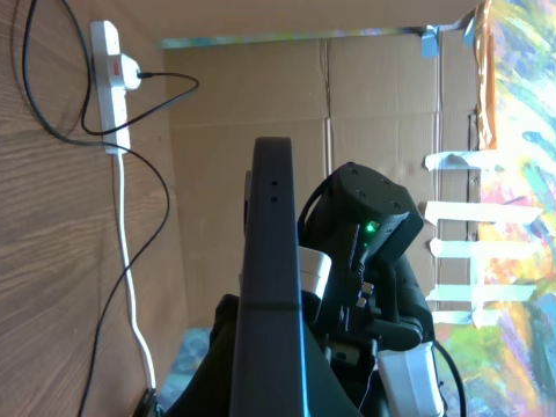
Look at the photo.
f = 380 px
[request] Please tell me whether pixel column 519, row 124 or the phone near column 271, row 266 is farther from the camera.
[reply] The more distant is pixel column 519, row 124.
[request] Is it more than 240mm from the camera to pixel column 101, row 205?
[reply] Yes.
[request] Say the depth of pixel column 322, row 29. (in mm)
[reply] Around 995mm.
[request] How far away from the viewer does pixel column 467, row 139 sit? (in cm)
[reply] The depth is 109.3cm.
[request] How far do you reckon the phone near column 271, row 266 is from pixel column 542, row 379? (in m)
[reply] They're about 1.494m apart.
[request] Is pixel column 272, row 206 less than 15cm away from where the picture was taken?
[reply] Yes.
